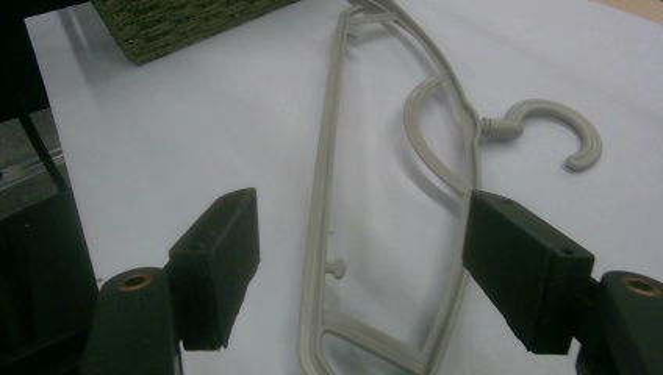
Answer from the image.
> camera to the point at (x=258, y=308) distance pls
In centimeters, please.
18.1 cm
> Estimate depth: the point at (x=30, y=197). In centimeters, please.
106.9 cm
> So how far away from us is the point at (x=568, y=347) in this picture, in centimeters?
7.1 cm
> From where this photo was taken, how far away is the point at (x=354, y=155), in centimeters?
24.2 cm
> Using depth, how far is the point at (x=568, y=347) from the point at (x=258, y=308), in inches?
5.7 in
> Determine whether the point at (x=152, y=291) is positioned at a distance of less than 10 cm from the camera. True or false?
true
